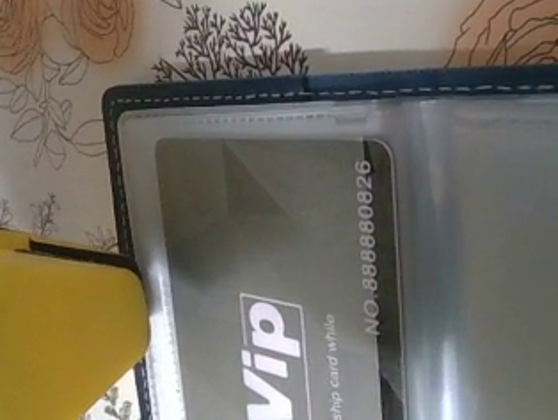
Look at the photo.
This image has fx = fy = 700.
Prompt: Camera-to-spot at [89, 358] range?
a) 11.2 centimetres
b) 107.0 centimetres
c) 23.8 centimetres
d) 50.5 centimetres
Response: a

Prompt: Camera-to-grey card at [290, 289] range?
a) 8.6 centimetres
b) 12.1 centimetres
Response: b

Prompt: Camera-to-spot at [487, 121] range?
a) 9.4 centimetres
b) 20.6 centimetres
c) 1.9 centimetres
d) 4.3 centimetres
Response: a

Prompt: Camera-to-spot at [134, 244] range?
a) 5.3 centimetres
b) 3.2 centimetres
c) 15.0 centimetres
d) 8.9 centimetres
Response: c

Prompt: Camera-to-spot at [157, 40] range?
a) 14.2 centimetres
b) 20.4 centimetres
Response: a

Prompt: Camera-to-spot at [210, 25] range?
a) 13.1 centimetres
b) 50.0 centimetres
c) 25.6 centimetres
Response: a

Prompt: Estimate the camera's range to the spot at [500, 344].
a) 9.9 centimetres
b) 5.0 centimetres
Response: a

